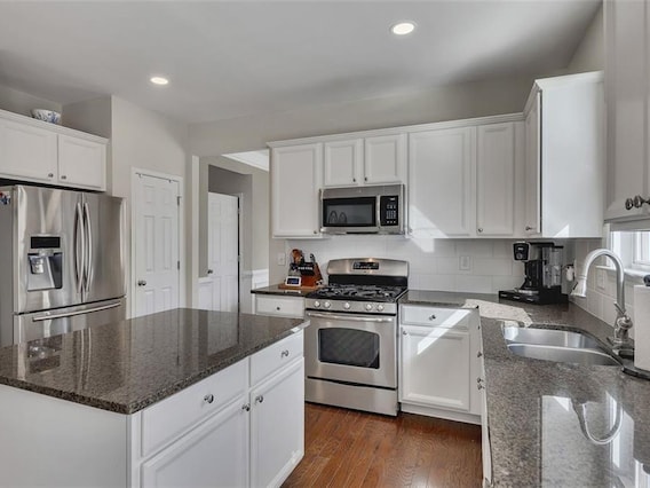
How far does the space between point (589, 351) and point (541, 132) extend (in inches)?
46.9

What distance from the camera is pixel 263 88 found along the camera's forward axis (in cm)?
333

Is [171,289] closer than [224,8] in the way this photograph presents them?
No

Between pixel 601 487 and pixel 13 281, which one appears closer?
pixel 601 487

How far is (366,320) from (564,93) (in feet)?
6.16

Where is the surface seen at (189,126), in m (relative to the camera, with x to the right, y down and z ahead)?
(-1.54, -1.33, 4.33)

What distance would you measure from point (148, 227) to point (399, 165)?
2.50m

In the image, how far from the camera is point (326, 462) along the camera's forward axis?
2.34 metres

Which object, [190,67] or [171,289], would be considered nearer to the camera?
[190,67]

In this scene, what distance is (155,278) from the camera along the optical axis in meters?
3.85

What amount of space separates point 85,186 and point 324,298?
230 centimetres

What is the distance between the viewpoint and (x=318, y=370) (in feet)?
10.2

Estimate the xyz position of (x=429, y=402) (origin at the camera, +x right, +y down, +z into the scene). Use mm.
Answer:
(759, 1153, 2840)

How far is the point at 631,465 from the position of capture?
0.76m

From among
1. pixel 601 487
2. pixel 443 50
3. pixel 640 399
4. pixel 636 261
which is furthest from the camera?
pixel 443 50

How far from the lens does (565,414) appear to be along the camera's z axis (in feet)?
3.20

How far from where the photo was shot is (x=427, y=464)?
2.34 metres

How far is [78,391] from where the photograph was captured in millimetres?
1110

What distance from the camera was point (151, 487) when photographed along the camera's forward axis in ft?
3.72

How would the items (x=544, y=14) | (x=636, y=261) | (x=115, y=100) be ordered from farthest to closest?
(x=115, y=100) → (x=544, y=14) → (x=636, y=261)

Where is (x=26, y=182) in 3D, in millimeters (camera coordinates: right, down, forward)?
(-2372, -487, 2986)

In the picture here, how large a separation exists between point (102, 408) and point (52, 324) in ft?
7.15

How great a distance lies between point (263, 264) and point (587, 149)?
492cm
